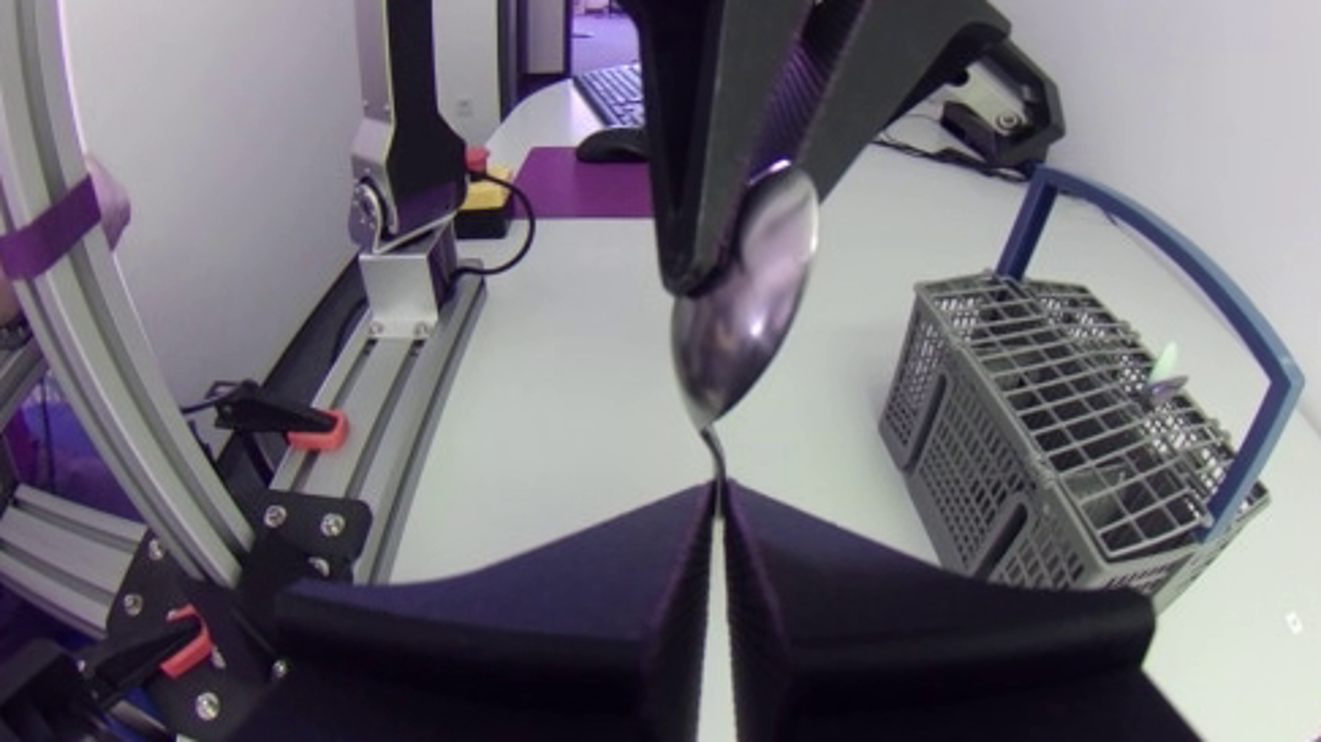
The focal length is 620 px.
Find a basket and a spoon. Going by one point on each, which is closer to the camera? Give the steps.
Basket: pixel (1077, 433), depth ≈ 26.6 cm
Spoon: pixel (746, 294), depth ≈ 7.7 cm
Depths: 7.7 < 26.6
Closer: spoon
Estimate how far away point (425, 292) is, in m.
0.41
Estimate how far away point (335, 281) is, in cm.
183.1
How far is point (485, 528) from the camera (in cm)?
33.6
